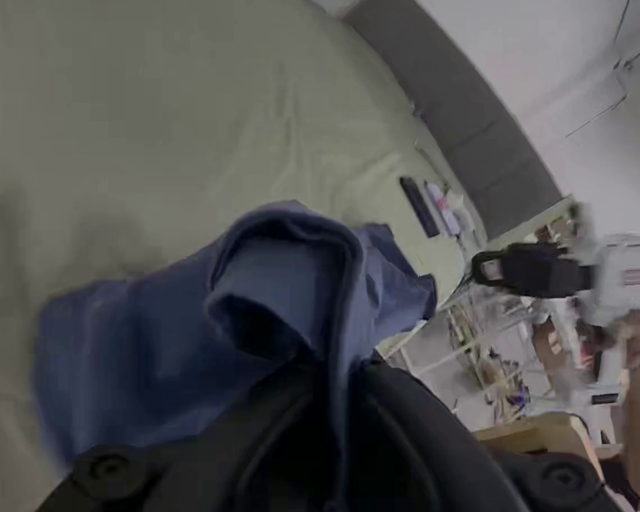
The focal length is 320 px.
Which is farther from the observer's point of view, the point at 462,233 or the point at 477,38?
the point at 477,38

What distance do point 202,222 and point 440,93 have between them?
0.962 metres

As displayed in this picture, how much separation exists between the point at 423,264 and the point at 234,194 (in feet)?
1.307

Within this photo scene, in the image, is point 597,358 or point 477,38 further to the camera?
point 477,38

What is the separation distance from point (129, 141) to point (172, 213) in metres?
0.079

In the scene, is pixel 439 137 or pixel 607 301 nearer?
pixel 607 301

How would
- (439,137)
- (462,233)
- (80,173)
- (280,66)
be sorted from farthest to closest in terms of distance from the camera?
(439,137), (462,233), (280,66), (80,173)

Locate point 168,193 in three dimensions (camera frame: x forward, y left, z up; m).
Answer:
(0.254, 0.132, 0.051)

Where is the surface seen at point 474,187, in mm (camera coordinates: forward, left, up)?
(913, -490, 209)

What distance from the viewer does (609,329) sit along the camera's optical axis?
0.231m

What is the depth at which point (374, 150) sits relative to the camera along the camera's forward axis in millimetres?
630

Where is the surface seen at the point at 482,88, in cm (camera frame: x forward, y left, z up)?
(83.5, -52.6, 52.9)

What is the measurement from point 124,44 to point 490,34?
95.95 inches

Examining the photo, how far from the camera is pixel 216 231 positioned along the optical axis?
278 millimetres

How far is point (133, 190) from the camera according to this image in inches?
8.98

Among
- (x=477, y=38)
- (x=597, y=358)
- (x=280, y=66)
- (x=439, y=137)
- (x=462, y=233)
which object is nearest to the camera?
(x=597, y=358)

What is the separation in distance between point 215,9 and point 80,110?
38.8cm

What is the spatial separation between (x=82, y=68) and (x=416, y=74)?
102.8cm

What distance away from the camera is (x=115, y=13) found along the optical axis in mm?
260

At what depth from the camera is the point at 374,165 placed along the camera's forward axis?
1.961 feet

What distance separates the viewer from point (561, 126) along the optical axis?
3376 mm

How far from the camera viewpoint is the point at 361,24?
3.336 ft

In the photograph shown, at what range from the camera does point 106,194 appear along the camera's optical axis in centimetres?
20.8
